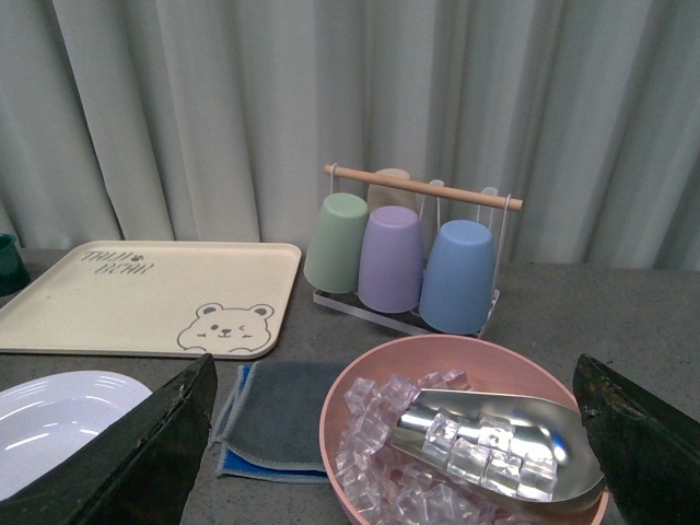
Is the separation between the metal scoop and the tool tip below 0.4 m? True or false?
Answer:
True
